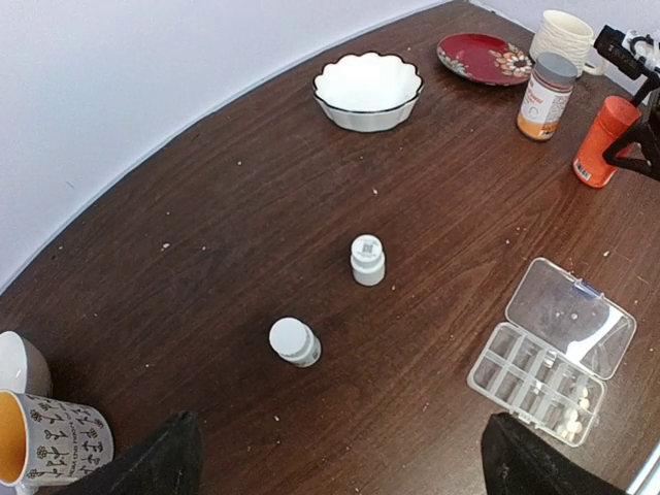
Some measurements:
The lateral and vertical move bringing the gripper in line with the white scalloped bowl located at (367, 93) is 1.3 inches right and 4.4 inches up.
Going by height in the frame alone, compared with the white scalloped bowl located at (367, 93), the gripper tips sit lower.
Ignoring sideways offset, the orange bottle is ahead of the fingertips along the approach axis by 9.3 inches.
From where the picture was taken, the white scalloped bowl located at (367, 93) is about 17.2 inches away.
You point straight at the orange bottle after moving 11.2 inches right and 4.6 inches up.
